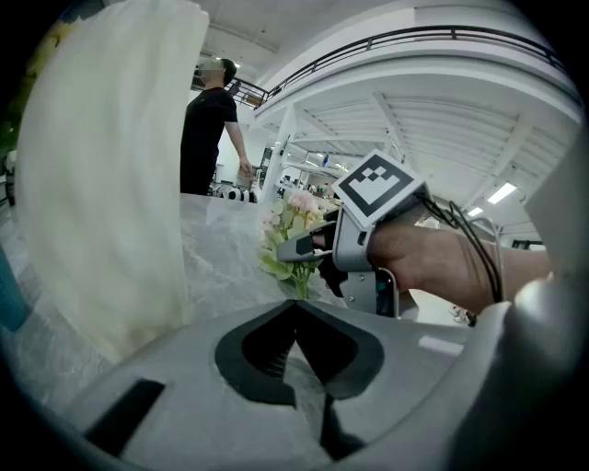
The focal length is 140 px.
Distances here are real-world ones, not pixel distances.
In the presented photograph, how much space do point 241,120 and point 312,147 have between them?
3.273 meters

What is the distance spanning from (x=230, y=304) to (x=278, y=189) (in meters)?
3.025

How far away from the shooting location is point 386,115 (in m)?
1.594

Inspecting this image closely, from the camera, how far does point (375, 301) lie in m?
0.108

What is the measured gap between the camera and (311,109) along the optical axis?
8.288ft

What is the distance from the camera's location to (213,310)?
0.128 metres

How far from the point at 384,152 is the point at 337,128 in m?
2.897

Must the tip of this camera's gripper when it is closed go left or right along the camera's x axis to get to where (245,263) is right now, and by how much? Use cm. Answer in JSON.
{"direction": "left", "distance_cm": 9.2}

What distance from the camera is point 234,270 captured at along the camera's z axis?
200 mm

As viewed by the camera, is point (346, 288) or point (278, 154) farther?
point (278, 154)

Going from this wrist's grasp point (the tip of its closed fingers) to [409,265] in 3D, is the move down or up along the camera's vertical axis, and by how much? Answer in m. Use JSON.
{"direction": "up", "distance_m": 0.022}

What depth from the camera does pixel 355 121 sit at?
2.444 meters

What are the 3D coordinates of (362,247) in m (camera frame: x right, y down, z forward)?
(0.056, 0.013, 0.109)

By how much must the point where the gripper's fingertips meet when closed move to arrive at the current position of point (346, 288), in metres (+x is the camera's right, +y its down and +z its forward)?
(0.044, 0.003, 0.019)

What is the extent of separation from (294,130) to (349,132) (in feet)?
5.618

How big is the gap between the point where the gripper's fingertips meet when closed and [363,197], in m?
0.102

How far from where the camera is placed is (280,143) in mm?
2404

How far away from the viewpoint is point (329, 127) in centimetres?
321.5

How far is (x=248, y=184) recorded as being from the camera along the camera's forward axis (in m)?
5.676

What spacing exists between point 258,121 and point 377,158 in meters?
4.987

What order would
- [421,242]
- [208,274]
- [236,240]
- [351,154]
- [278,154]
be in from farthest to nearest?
[278,154] > [351,154] > [236,240] > [208,274] > [421,242]

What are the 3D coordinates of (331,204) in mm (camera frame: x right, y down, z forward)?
(521, -385, 1911)

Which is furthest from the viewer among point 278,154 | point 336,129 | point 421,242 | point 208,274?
point 336,129

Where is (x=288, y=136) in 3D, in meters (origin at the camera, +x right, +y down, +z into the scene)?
(-0.123, -1.846, 2.384)

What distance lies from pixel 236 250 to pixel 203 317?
0.146 m

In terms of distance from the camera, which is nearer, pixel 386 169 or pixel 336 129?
pixel 386 169

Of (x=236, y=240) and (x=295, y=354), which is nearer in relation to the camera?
(x=295, y=354)
